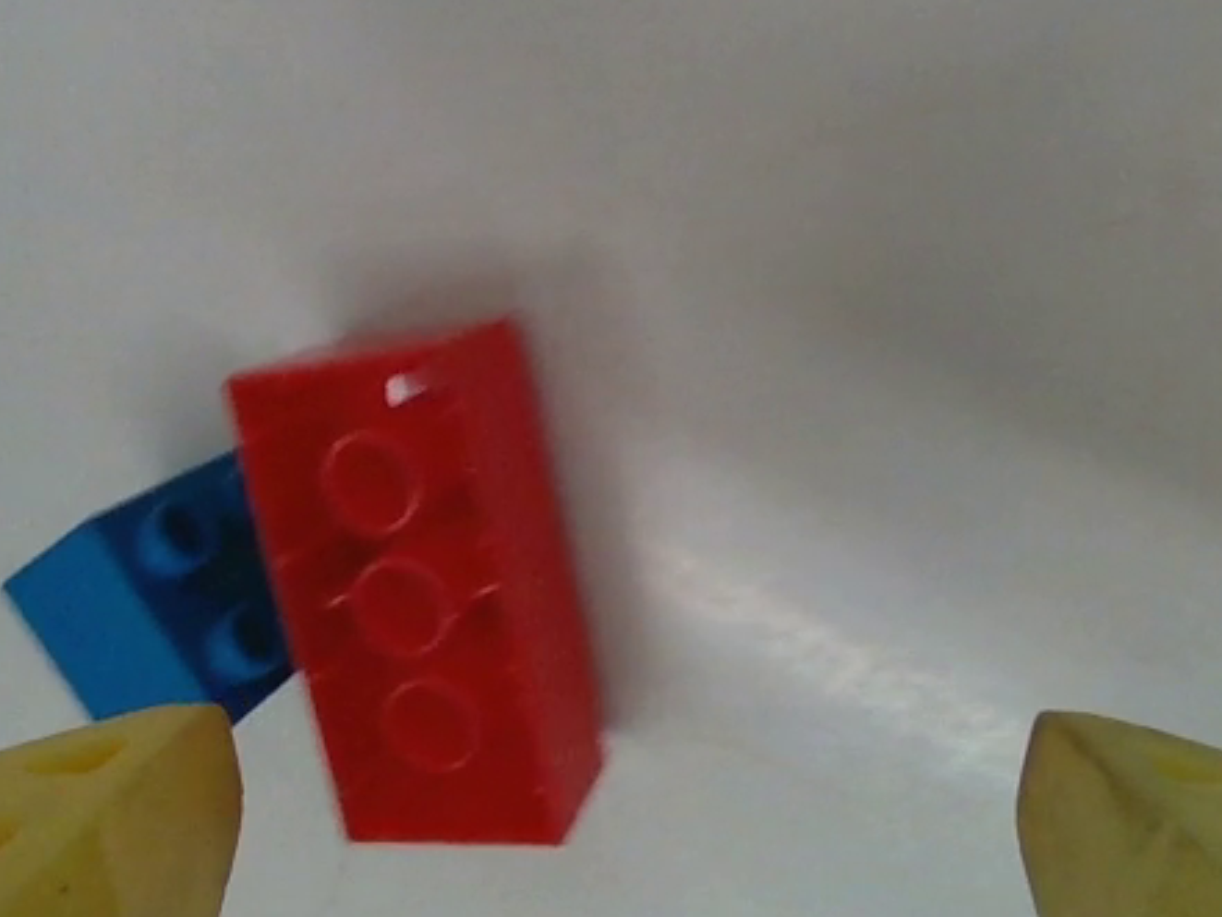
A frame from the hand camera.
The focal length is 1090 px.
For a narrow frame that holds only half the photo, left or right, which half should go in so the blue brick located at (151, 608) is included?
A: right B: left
B

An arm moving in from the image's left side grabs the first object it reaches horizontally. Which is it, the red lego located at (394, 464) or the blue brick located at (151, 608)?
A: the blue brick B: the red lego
A

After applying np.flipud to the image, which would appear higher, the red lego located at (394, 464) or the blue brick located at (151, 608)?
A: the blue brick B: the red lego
A

